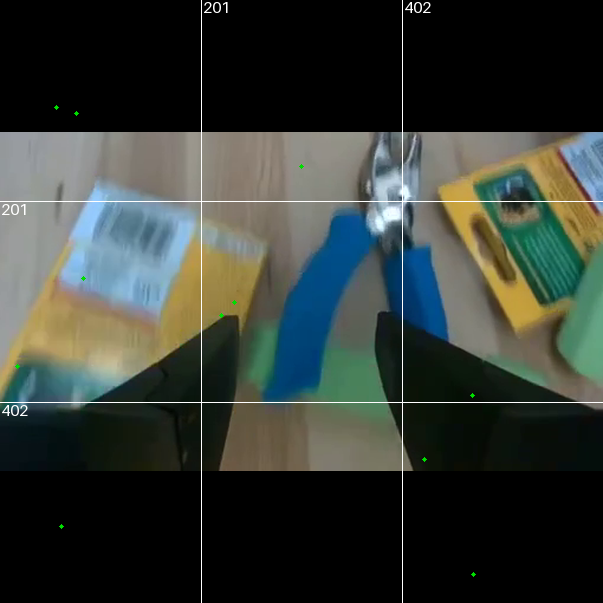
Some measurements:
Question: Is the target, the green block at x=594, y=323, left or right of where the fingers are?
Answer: right

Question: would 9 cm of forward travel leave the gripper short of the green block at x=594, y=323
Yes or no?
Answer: no

